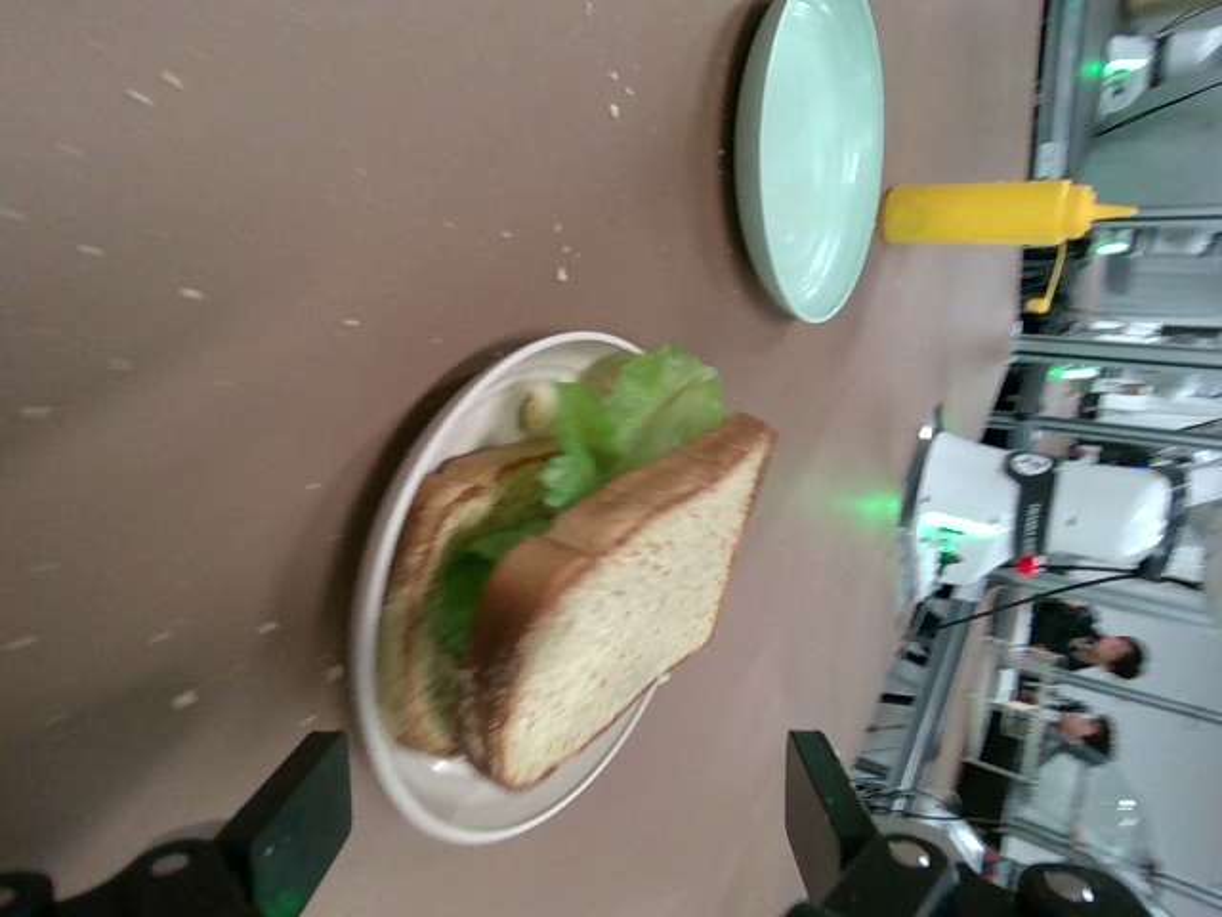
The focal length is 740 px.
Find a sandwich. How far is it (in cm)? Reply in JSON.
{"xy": [562, 564], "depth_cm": 22.0}
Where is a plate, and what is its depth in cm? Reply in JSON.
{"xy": [808, 128], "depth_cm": 47.1}
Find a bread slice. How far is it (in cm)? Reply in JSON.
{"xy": [600, 602], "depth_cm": 23.5}
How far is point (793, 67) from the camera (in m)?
0.440
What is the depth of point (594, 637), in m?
0.240
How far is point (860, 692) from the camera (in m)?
0.868
